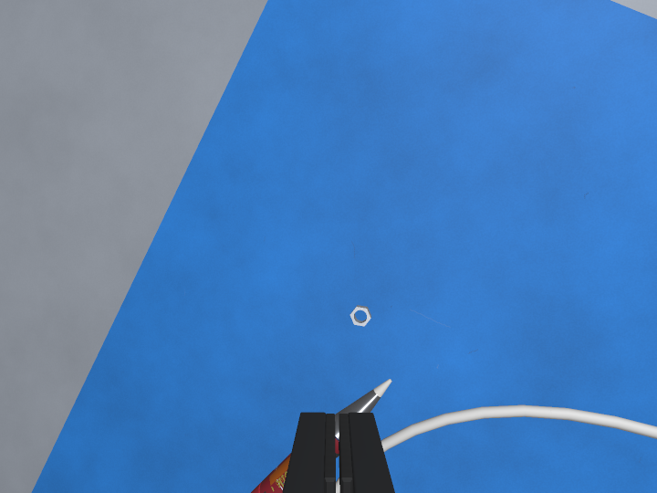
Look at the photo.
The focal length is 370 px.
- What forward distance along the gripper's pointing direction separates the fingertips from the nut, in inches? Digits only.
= 4.0
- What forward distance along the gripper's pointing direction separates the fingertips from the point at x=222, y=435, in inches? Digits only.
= 4.4
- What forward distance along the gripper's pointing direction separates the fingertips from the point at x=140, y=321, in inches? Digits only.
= 5.1
